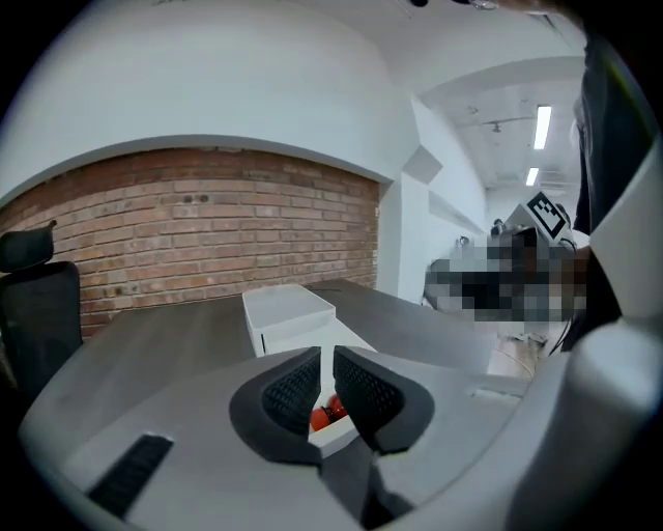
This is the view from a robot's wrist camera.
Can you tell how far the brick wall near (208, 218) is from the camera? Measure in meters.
0.572 meters.
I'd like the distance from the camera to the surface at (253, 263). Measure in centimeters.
71.2 centimeters.
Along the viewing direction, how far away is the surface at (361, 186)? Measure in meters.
0.999 meters.
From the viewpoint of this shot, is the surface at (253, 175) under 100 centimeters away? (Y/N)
Y.
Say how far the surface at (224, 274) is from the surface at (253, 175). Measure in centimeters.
48.6 centimeters.
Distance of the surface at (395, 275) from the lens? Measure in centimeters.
107.0 centimeters.
